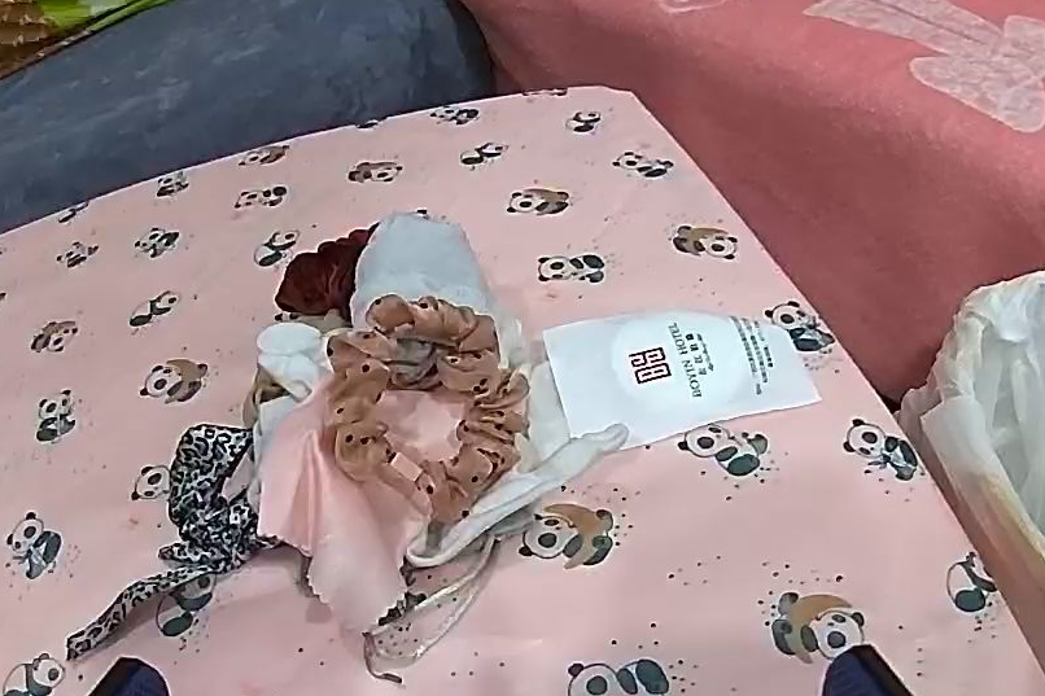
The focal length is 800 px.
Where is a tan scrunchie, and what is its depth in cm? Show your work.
Position in the image: (462, 349)
Edges: (328, 351), (517, 447)
Size in pixels = √((517 − 328)² + (447 − 351)²) = 212 px
True size ≈ 7.2 cm
Distance from the camera = focal length × true size ÷ size in pixels = 800 × 7.2 ÷ 212 = 27.2 cm
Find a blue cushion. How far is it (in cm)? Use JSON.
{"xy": [259, 56], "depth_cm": 71.6}
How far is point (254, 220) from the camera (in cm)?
46.3
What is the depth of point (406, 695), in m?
0.264
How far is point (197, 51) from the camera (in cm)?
75.1
